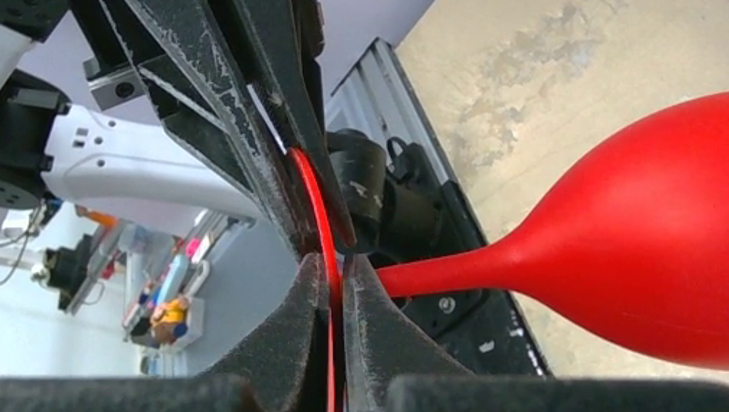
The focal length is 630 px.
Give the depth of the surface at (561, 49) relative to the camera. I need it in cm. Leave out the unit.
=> 53.3
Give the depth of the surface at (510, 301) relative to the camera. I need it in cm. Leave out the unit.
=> 48.7
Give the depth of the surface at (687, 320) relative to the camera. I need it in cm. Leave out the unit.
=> 14.3
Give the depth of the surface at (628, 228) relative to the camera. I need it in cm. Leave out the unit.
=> 14.3
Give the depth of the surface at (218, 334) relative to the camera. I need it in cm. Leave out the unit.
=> 84.6
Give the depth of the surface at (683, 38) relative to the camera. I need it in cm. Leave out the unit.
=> 44.4
